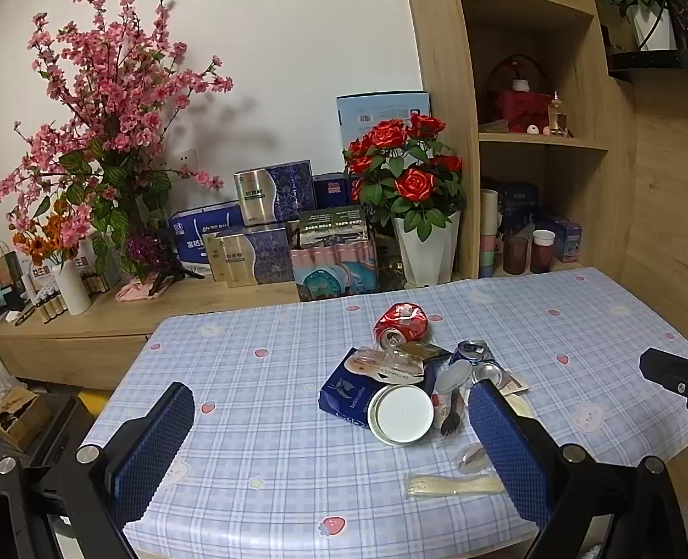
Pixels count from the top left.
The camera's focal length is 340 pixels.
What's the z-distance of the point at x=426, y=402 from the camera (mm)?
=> 380 mm.
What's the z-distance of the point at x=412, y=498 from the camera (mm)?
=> 329 mm.
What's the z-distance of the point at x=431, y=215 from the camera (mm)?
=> 679 mm.
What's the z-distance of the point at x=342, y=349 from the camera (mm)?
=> 614 mm.
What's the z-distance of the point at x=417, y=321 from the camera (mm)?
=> 602 mm.
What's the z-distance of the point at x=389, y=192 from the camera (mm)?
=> 719 mm.
